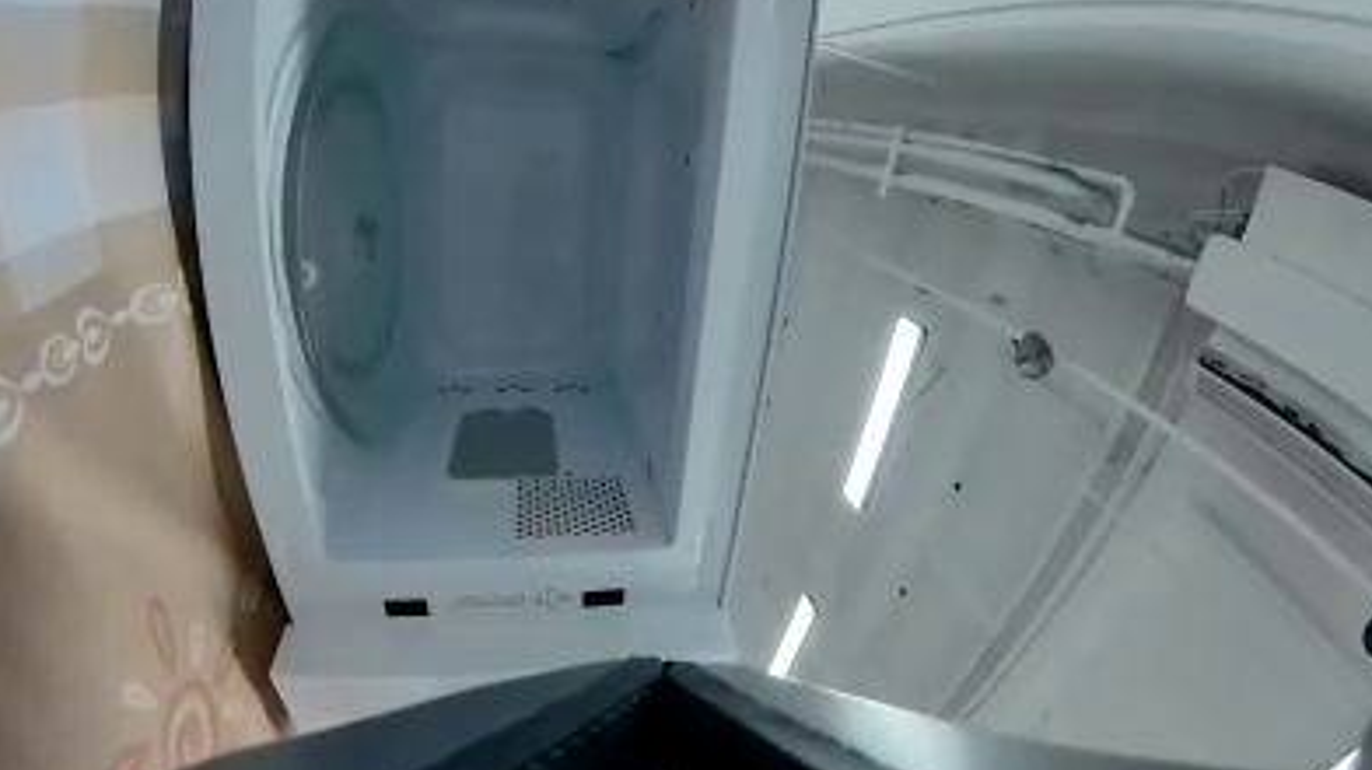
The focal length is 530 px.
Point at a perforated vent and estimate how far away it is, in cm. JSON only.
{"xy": [558, 509], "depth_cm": 29.0}
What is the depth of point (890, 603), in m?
3.67
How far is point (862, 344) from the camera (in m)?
3.73
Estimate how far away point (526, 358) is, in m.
0.47
